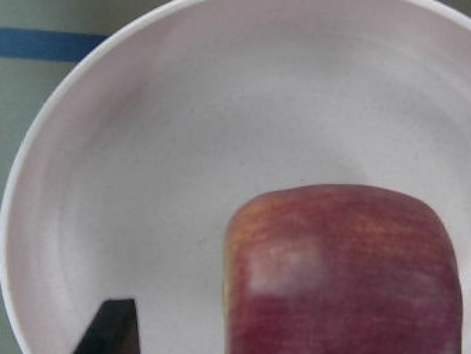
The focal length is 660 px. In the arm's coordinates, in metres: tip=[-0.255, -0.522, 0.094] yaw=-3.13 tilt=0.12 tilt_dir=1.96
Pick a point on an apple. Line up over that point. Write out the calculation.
Apple: pixel (345, 291)
Going straight down, the gripper lands at: (331, 303)
Error right in the image ~ 0.004 m
Error up in the image ~ 0.002 m
Image right, in the arm's axes = (cos(yaw), sin(yaw)) = (cos(-3.13), sin(-3.13)) = (-1.000, -0.012)
Image up, in the arm's axes = (-sin(yaw), cos(yaw)) = (0.012, -1.000)
Move = error right * image right + error up * image up = 0.004 * (-1.000, -0.012) + 0.002 * (0.012, -1.000) = (-0.004, -0.002) m
Target = tip + move = (-0.255, -0.522) + (-0.004, -0.002) = (-0.259, -0.524) m
Length of the move = sqrt((-0.004)**2 + (-0.002)**2) = 0.004 m
Lined up before the move (within 0.02 m)? 0.004 < 0.02, so yes
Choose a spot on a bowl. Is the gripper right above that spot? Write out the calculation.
Bowl: pixel (254, 86)
Going straight down, the gripper lands at: (331, 303)
Error right in the image ~ -0.020 m
Error up in the image ~ 0.041 m
Image right, in the arm's axes = (cos(yaw), sin(yaw)) = (cos(-3.13), sin(-3.13)) = (-1.000, -0.012)
Image up, in the arm's axes = (-sin(yaw), cos(yaw)) = (0.012, -1.000)
Move = error right * image right + error up * image up = -0.020 * (-1.000, -0.012) + 0.041 * (0.012, -1.000) = (0.020, -0.041) m
Target = tip + move = (-0.255, -0.522) + (0.020, -0.041) = (-0.235, -0.563) m
Length of the move = sqrt(0.020**2 + (-0.041)**2) = 0.046 m
Lined up (within 0.02 m)? 0.046 >= 0.02, so no
